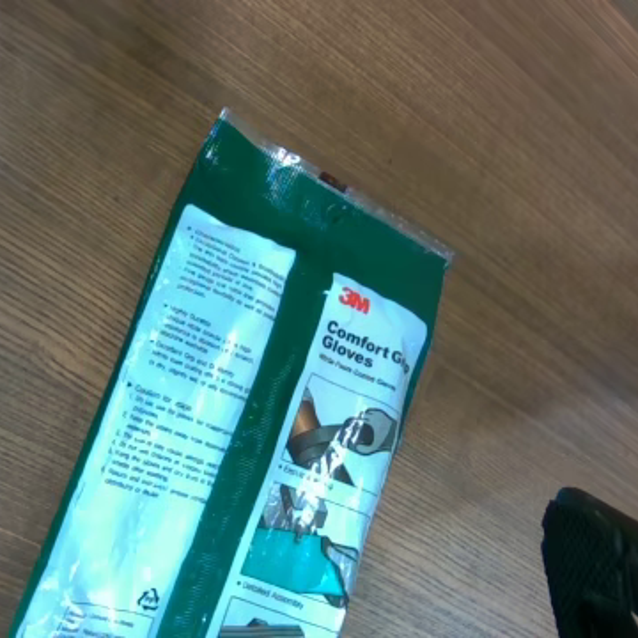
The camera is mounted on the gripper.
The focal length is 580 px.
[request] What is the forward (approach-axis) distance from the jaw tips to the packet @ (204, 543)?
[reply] Roughly 90mm
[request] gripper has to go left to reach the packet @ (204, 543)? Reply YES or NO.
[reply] YES
